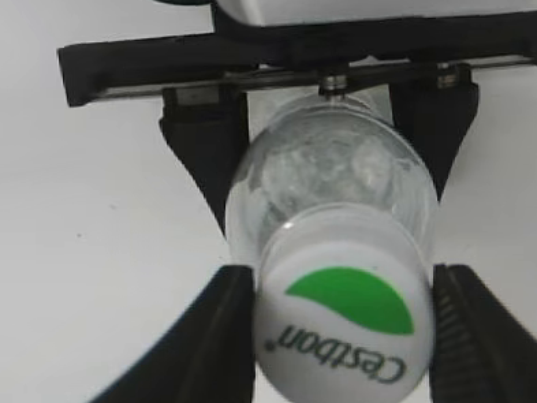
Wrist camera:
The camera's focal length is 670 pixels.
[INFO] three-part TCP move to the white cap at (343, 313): 0.1 centimetres to the left, 1.4 centimetres up, 1.8 centimetres back
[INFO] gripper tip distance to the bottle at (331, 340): 2.1 centimetres
